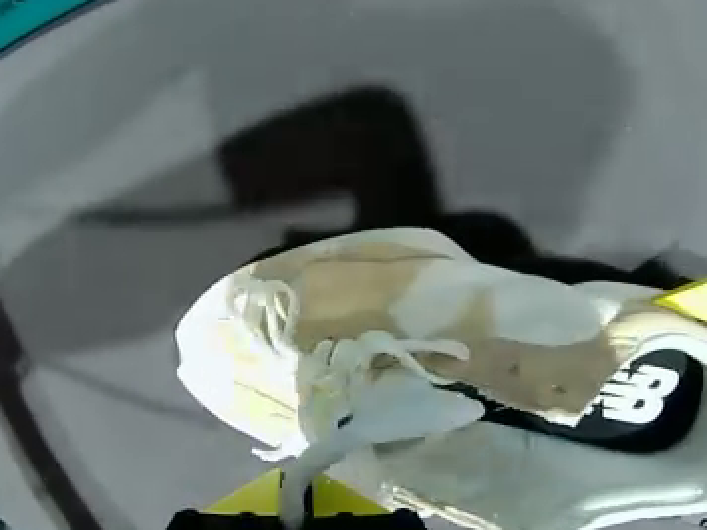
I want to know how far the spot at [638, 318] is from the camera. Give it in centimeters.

Somewhere near 12.6 cm.

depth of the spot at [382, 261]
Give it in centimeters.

The camera is 18.6 cm from the spot at [382, 261].

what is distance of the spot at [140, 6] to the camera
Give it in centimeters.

Close to 24.4 cm.

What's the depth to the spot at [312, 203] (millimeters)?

Depth: 228 mm.

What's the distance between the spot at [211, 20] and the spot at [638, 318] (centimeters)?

Around 28.3 cm.

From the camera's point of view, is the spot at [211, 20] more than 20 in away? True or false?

False.

